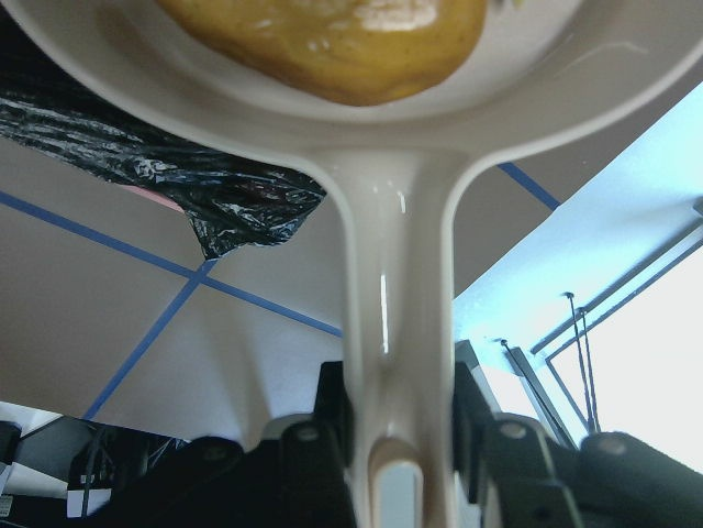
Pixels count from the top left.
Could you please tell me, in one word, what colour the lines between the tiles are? Blue
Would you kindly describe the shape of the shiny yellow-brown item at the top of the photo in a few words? Rounded and oval, like a potato
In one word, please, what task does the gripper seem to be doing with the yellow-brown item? Scooping
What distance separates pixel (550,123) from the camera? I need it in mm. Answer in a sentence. That's 147mm.
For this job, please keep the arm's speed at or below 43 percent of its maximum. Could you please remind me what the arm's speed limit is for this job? 43 percent of maximum
